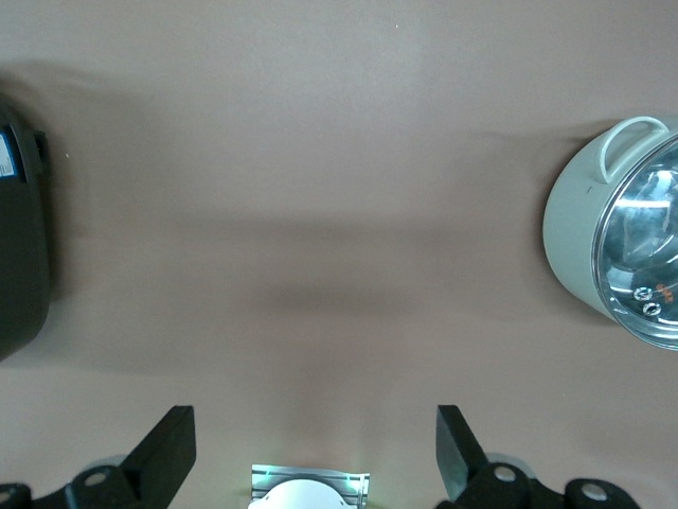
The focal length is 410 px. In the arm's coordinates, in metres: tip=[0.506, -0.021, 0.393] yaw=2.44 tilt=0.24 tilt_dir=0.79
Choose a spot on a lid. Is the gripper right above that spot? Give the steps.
Lid: at (646, 291)
Where the gripper would land: (339, 207)
Error right in the image ≈ 0.341 m
Error up in the image ≈ -0.073 m
Image right, in the arm's axes = (cos(yaw), sin(yaw)) = (cos(2.44), sin(2.44)) = (-0.764, 0.645)
Image up, in the arm's axes = (-sin(yaw), cos(yaw)) = (-0.645, -0.764)
Move = error right × image right + error up × image up = 0.341 × (-0.764, 0.645) + (-0.073) × (-0.645, -0.764) = (-0.213, 0.276) m
New position = tip + move = (0.506, -0.021) + (-0.213, 0.276) = (0.293, 0.255) m
Length of the move = √((-0.213)² + 0.276²) = 0.349 m
Lined up (within 0.02 m)? 0.349 ≥ 0.02, so no
